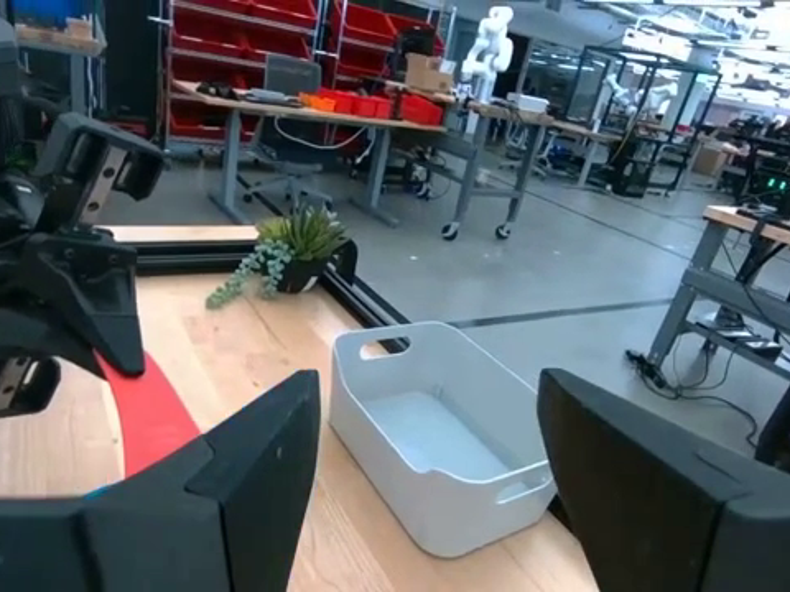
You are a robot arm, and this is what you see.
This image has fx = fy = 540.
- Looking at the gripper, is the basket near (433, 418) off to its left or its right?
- Right.
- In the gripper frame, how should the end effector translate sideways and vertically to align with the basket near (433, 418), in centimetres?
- 4.5 centimetres to the right and 23.1 centimetres down.
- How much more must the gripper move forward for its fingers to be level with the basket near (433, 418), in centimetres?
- 34.4 centimetres.
